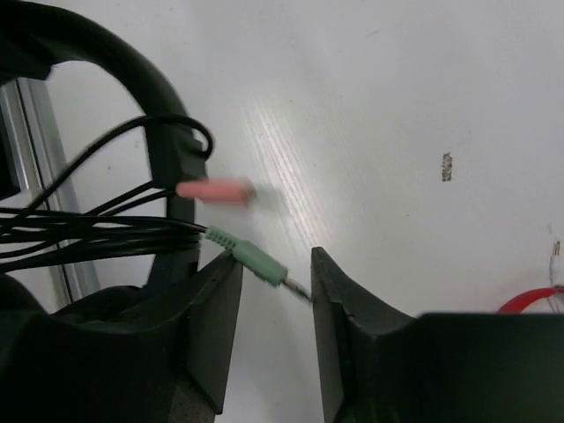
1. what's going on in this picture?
a black gripper is reaching towards a green-sleeved plug on a bunch of black cables, with a pinkish-red one beside it, over a pale scuffed surface.
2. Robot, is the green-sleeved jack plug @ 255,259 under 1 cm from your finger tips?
No.
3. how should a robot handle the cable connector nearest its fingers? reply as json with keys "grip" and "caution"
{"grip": "close gently on the coloured sleeve rather than the thin wire", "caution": "avoid yanking the cable or bending the metal tip"}
